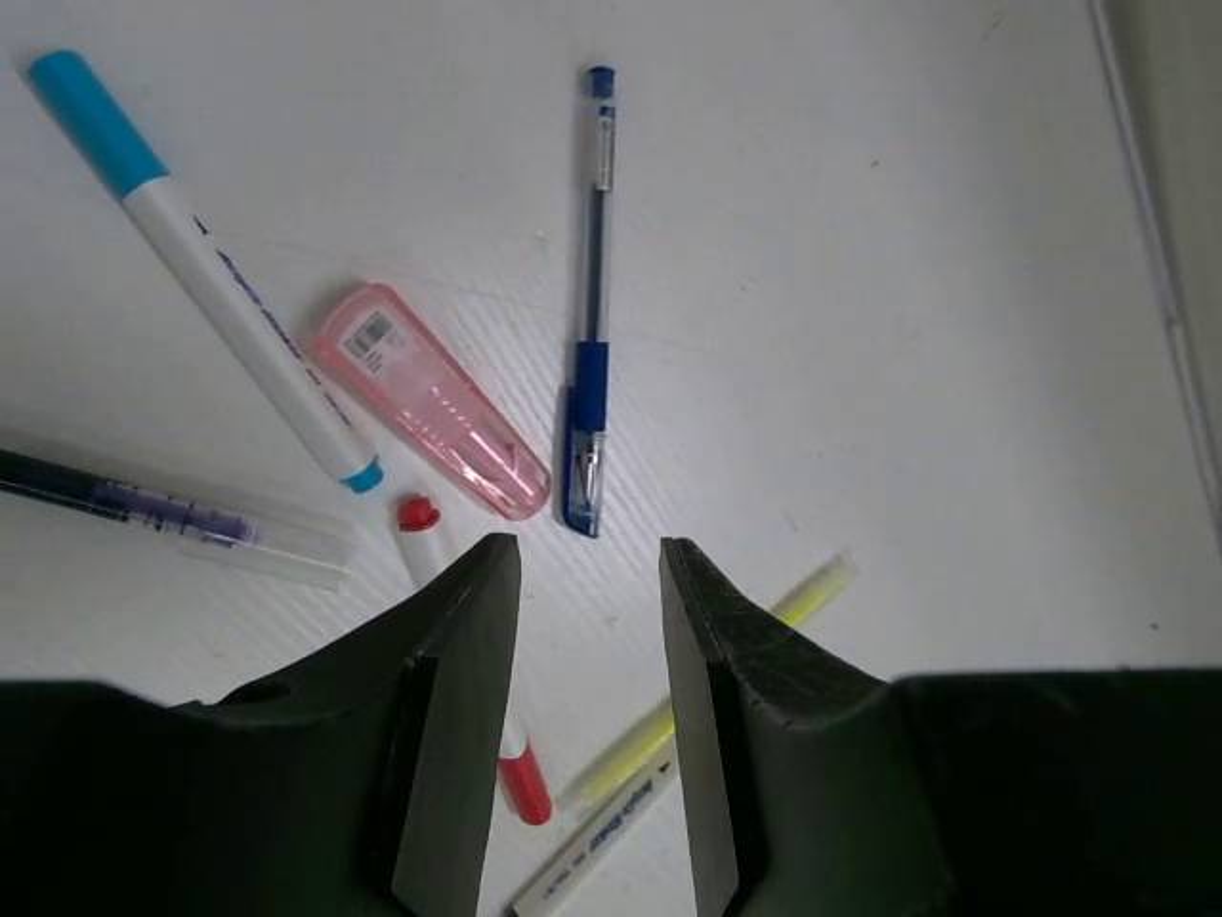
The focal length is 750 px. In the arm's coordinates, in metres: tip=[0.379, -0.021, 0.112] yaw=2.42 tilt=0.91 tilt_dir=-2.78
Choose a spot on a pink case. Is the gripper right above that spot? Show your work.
Pink case: at (430, 398)
Going straight down, the gripper lands at: (439, 490)
Gap right in the picture: about -0.006 m
Gap up in the picture: about 0.028 m
Picture right, in the arm's axes = (cos(yaw), sin(yaw)) = (cos(2.42), sin(2.42)) = (-0.751, 0.661)
Picture up, in the arm's axes = (-sin(yaw), cos(yaw)) = (-0.661, -0.751)
Move = gap right * picture right + gap up * picture up = -0.006 * (-0.751, 0.661) + 0.028 * (-0.661, -0.751) = (-0.014, -0.025) m
Goal = tip + move = (0.379, -0.021) + (-0.014, -0.025) = (0.365, -0.046) m
Distance to move = sqrt((-0.014)^2 + (-0.025)^2) = 0.029 m
Lined up (within 0.02 m)? 0.029 >= 0.02, so no
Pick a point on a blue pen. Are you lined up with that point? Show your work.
Blue pen: at (590, 306)
Going straight down, the gripper lands at: (439, 490)
Gap right in the picture: about 0.050 m
Gap up in the picture: about 0.056 m
Picture right, in the arm's axes = (cos(yaw), sin(yaw)) = (cos(2.42), sin(2.42)) = (-0.751, 0.661)
Picture up, in the arm's axes = (-sin(yaw), cos(yaw)) = (-0.661, -0.751)
Move = gap right * picture right + gap up * picture up = 0.050 * (-0.751, 0.661) + 0.056 * (-0.661, -0.751) = (-0.075, -0.009) m
Goal = tip + move = (0.379, -0.021) + (-0.075, -0.009) = (0.304, -0.030) m
Distance to move = sqrt((-0.075)^2 + (-0.009)^2) = 0.076 m
Lined up (within 0.02 m)? 0.076 >= 0.02, so no
